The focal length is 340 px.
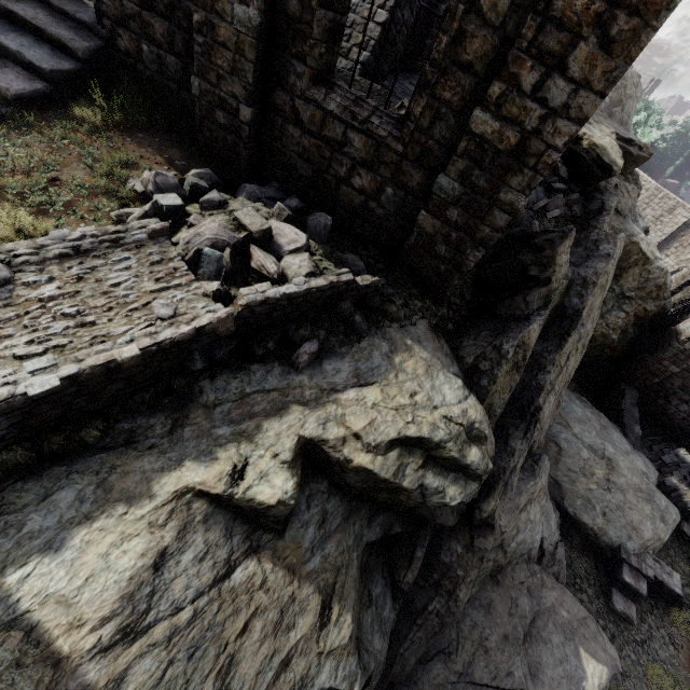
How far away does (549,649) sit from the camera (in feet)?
27.3

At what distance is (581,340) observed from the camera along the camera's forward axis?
33.9 feet

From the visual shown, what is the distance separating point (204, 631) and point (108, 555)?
1.24 metres

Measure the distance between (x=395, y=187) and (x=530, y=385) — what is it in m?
5.77

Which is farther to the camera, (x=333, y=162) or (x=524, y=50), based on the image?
(x=333, y=162)

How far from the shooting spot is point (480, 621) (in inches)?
310

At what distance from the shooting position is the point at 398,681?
6375mm

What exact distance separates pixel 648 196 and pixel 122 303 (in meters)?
43.8

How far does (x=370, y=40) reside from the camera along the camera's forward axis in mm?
9211

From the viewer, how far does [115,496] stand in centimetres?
362

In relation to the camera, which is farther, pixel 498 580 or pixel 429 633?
pixel 498 580

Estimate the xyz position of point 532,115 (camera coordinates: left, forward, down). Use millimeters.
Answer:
(-2491, 4594, -3051)

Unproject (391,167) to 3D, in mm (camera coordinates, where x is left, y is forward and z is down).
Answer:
(-841, 6184, -3179)

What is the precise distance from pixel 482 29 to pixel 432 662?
35.7 ft

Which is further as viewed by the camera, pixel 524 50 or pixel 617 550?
pixel 617 550

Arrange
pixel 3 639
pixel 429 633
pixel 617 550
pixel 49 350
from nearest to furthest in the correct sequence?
pixel 3 639
pixel 49 350
pixel 429 633
pixel 617 550

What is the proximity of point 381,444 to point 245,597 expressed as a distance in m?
2.43

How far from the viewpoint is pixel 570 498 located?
41.7ft

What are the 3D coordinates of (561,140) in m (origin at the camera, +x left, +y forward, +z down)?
(-2.90, 4.62, -2.74)

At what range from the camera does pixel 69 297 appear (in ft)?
12.9

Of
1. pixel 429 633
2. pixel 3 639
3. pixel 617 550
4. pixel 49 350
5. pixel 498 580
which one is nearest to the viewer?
pixel 3 639

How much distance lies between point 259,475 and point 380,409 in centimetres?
201

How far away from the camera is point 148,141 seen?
711cm
